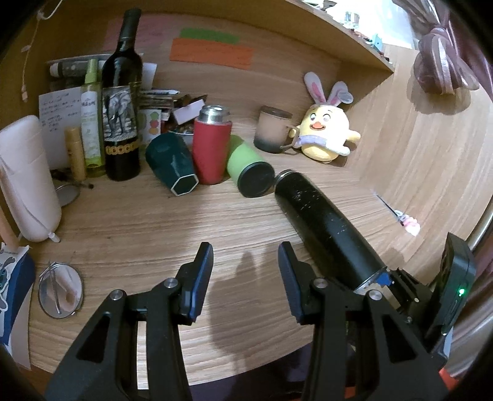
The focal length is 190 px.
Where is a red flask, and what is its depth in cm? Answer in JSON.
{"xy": [213, 124], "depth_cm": 25.8}
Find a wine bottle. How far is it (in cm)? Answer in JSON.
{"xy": [122, 70], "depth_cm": 18.2}
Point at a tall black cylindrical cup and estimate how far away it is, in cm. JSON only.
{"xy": [341, 252], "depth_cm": 17.3}
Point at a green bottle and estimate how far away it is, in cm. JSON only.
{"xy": [91, 124], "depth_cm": 21.8}
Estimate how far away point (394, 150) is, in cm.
37.6
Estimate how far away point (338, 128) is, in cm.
45.7
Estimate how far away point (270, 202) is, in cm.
31.5
